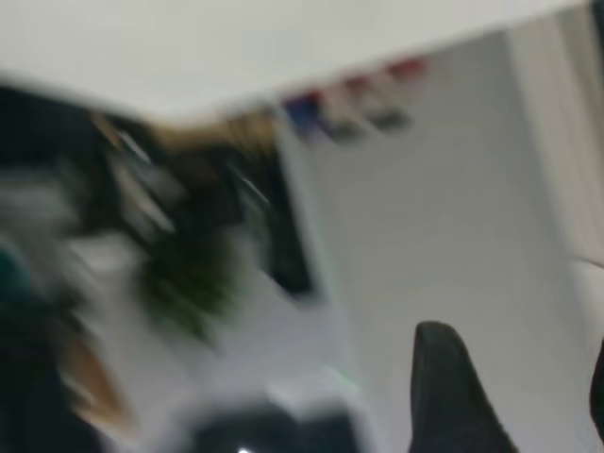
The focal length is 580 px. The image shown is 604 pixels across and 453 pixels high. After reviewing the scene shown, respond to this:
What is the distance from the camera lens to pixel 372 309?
55.01 inches

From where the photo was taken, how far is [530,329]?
1269 millimetres

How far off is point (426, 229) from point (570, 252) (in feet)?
1.002

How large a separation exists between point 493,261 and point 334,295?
38.4 cm

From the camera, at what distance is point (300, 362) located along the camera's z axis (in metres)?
2.027

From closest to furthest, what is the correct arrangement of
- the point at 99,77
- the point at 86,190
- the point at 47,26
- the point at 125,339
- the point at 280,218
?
the point at 47,26, the point at 99,77, the point at 86,190, the point at 280,218, the point at 125,339

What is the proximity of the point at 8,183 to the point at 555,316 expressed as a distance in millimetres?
1372

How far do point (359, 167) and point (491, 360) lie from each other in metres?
0.536

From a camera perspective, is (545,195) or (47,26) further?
(545,195)

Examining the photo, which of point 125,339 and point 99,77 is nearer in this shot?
point 99,77

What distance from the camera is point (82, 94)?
452mm

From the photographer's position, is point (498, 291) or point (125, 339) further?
point (125, 339)

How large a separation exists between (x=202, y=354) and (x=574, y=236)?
131.7 centimetres

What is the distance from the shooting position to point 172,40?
39.6cm

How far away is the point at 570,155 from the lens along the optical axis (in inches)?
43.33

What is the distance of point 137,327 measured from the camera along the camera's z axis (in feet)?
6.674

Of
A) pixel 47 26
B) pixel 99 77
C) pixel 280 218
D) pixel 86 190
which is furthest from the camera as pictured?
pixel 280 218

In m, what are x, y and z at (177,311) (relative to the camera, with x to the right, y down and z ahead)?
(-0.450, 0.271, 1.997)

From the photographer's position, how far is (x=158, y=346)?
2043mm

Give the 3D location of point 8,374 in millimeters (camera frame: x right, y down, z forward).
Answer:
(-631, 298, 1231)

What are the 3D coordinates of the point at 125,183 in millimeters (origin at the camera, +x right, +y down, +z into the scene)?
(-511, -139, 1619)

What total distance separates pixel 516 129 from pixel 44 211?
1.243 metres

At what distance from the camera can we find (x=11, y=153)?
141.0 centimetres
